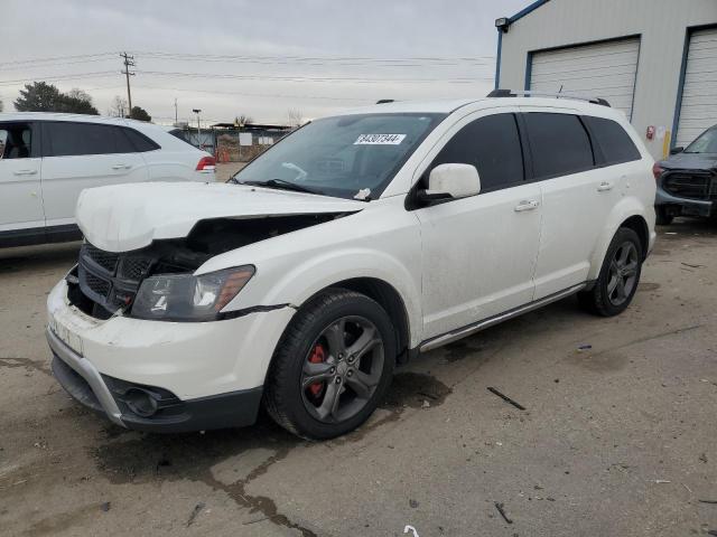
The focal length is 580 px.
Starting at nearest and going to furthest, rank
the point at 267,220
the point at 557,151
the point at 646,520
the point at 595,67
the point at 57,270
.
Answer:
the point at 646,520, the point at 267,220, the point at 557,151, the point at 57,270, the point at 595,67

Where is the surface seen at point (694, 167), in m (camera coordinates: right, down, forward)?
(5.44, -1.65, 9.48)

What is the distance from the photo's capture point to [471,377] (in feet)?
12.5

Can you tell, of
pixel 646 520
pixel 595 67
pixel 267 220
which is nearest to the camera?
pixel 646 520

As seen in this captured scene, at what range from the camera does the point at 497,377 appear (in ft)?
12.5

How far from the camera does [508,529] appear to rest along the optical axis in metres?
2.34

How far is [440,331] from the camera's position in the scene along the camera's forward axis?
3.46 meters

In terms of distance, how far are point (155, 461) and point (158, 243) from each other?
1.07 metres

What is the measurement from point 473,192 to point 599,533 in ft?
5.72

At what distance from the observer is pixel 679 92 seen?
47.9ft

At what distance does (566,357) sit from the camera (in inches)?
164

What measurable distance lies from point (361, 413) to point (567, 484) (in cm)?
105

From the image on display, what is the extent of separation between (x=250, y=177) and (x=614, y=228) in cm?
285

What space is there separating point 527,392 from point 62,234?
5.66 meters

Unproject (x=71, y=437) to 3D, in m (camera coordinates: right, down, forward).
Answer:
(-1.51, 0.89, 3.06)

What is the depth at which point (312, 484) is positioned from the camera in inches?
104

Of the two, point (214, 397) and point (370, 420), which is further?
point (370, 420)

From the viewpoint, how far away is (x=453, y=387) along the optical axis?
3.66 meters

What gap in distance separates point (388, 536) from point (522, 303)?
84.1 inches

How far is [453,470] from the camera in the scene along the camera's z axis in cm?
275

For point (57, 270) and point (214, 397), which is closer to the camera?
point (214, 397)

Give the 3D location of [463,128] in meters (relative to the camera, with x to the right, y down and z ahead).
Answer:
(0.64, -0.86, 3.56)

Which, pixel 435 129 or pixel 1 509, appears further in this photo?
pixel 435 129
